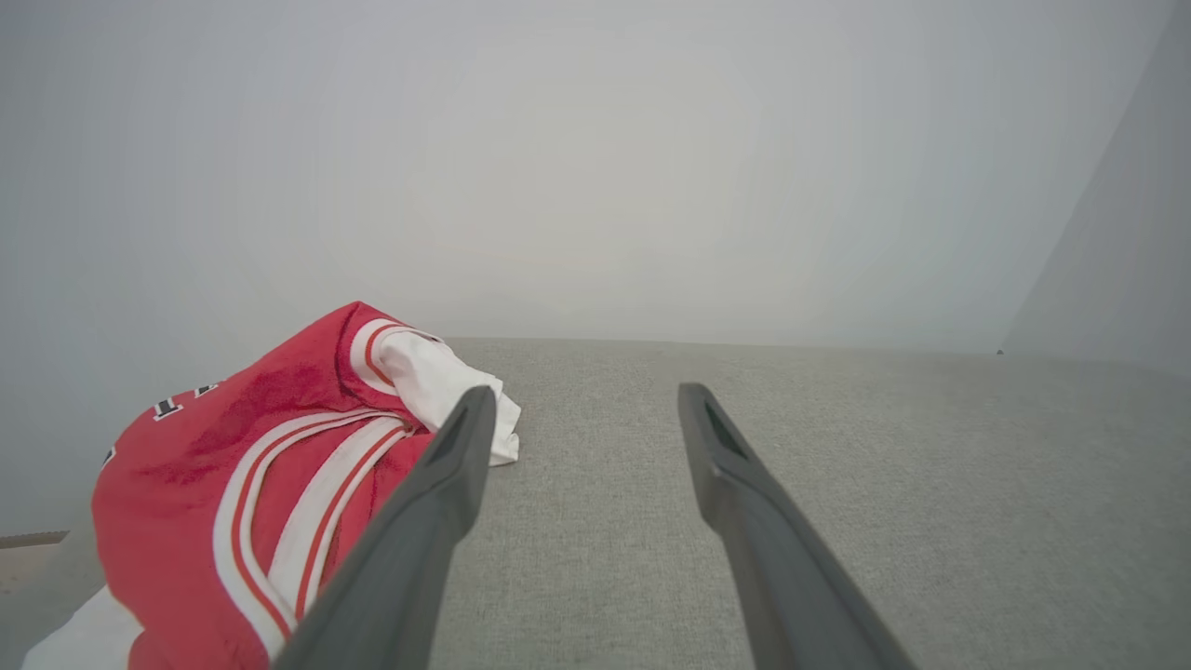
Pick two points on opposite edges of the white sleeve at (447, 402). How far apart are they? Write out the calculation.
True size: about 4.5 cm
Edge pixels: (430, 429), (470, 368)
Apparent size = sqrt((470 - 430)^2 + (429 - 368)^2) = 73 px
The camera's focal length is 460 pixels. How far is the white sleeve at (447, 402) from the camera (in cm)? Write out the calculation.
Depth = focal length * true size / apparent size = 460 * 4.5 / 73 = 28.4 cm
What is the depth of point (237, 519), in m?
0.216
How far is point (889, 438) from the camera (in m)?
0.324
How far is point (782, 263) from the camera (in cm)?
59.9
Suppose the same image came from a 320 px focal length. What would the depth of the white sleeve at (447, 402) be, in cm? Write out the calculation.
Depth = focal length * true size / apparent size = 320 * 4.5 / 73 = 19.7 cm
